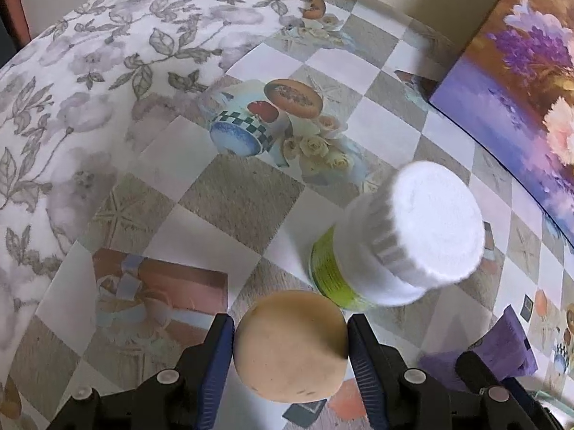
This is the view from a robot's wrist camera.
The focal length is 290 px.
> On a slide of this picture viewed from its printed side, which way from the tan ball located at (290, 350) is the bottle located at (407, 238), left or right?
right
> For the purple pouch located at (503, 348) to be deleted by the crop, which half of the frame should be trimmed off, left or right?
right
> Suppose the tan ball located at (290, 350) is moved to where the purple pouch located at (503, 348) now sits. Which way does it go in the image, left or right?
right
